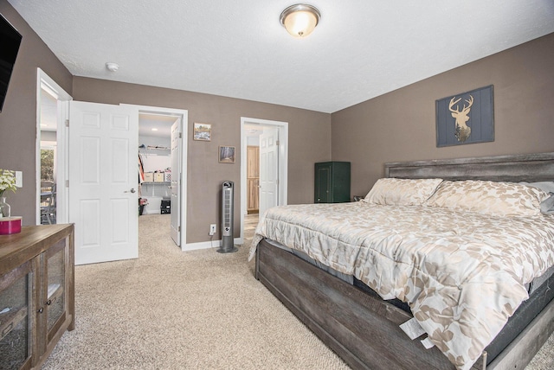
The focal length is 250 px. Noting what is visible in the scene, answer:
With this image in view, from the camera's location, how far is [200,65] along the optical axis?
296cm

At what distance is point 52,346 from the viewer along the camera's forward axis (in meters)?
1.45

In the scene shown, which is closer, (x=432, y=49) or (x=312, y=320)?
(x=312, y=320)

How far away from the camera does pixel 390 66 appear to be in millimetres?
2969

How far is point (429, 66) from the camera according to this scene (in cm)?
297

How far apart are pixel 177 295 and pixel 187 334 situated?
654 millimetres

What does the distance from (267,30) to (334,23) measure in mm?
582

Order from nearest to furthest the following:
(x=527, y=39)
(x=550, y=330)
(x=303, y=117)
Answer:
1. (x=550, y=330)
2. (x=527, y=39)
3. (x=303, y=117)

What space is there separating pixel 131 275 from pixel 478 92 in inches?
171

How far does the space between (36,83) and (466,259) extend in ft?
11.5

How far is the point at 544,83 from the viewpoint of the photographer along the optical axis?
7.72 ft

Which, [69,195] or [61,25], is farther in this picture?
[69,195]

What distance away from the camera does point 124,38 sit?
2.40 m

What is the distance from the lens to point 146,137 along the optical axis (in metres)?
7.91

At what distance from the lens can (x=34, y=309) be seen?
4.04ft

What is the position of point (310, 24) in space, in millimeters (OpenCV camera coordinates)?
(265, -1279, 2016)

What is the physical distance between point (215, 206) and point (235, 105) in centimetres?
167

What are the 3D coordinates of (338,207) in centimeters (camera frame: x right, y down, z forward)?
(63, 23, 256)

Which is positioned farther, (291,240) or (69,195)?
(69,195)

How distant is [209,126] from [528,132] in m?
3.82

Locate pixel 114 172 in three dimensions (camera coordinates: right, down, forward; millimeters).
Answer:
(-2123, -164, 3311)

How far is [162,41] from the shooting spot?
246 cm

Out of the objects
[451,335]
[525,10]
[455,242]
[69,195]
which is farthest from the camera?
[69,195]
